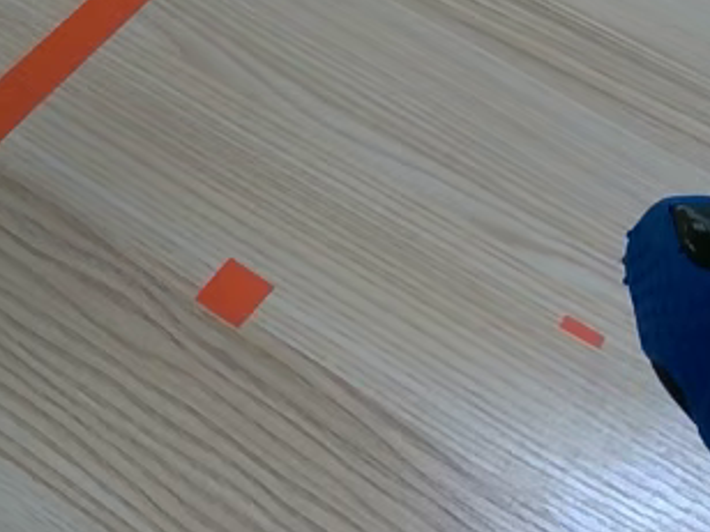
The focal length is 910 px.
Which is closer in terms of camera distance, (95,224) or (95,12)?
(95,224)

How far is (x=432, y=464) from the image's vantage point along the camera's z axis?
291 millimetres

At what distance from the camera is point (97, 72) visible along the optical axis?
0.342 m

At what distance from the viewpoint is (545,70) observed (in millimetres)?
368

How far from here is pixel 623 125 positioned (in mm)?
360

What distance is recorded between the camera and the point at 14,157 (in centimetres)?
32.2

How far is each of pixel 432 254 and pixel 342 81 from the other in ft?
0.268

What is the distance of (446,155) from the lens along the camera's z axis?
34.4 cm

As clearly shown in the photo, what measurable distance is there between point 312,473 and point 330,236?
0.084m

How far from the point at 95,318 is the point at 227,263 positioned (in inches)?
1.87

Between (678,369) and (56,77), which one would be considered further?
(56,77)

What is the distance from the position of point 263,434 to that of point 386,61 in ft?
0.521

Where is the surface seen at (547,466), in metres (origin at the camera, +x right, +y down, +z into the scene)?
(0.061, 0.064, 0.295)

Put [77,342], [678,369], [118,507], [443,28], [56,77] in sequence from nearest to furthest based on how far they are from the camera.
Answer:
[678,369], [118,507], [77,342], [56,77], [443,28]

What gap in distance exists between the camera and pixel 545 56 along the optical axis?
371mm

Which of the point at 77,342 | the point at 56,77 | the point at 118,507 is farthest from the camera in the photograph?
the point at 56,77

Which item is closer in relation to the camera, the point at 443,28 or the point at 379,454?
the point at 379,454

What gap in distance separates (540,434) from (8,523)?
6.57 inches

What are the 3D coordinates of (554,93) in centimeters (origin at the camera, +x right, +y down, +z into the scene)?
(8.0, -7.0, 36.2)

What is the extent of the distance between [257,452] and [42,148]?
136 millimetres

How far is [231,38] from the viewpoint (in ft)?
1.172

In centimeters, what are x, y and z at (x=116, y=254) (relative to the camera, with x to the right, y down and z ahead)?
(-8.2, -0.4, 31.0)

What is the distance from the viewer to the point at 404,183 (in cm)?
33.6
